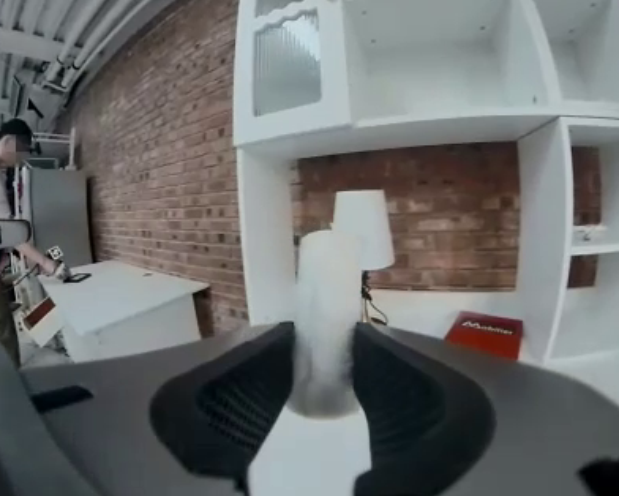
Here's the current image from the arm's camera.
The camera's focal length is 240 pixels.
**What distance separates the spot at pixel (198, 283) from the camera?**
46.3 in

**Range to the cylinder near (326, 324)?**
4.2 in

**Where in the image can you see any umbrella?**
I don't see the umbrella anywhere in the frame.

**Which one is closer up, the spot at pixel (529, 278) or the spot at pixel (330, 296)?**
the spot at pixel (330, 296)

